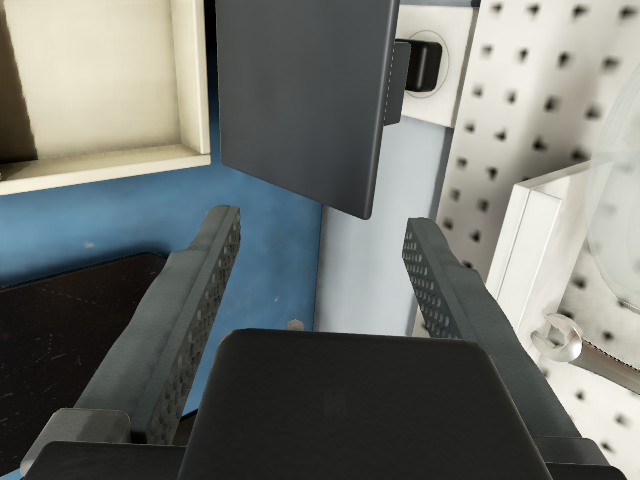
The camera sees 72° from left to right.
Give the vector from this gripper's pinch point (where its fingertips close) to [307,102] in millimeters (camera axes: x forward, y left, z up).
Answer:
(71, 8, 72)

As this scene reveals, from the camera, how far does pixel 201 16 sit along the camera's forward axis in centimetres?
26.6

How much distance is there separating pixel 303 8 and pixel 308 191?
97 mm

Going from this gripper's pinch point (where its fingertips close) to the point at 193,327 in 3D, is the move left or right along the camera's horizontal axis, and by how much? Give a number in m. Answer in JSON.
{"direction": "left", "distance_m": 0.031}

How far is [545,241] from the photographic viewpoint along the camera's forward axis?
0.190m

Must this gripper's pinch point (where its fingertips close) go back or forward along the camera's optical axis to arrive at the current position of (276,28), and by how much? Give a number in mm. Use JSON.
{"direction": "forward", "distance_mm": 70}

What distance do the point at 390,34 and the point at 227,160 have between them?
0.147 meters

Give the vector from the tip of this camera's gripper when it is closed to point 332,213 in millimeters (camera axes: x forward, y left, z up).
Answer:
(328, -13, 27)

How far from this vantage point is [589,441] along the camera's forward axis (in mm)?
76

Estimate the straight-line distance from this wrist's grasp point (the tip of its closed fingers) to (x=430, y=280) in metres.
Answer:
0.051

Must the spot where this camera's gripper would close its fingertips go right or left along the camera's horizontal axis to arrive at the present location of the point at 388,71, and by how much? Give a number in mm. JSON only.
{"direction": "right", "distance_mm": 31}

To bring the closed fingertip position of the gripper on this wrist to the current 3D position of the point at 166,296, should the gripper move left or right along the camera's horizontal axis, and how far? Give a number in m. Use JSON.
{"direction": "left", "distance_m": 0.039}

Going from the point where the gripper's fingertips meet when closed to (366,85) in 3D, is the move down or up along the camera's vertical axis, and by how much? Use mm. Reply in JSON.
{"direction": "up", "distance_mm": 72}

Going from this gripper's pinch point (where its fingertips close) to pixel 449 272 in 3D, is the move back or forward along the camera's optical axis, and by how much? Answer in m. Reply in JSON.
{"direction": "back", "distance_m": 0.040}

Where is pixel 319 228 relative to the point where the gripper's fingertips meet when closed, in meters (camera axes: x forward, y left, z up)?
(0.339, 0.002, 0.010)

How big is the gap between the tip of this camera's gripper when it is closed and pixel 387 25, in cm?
10.1

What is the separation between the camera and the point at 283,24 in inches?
9.23

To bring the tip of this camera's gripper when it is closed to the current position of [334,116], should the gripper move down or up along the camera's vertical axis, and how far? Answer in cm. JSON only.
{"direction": "up", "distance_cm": 6.2}

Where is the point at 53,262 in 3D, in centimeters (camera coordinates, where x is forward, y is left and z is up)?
(33.5, 20.4, -1.7)

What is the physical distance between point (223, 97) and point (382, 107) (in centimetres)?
12.1
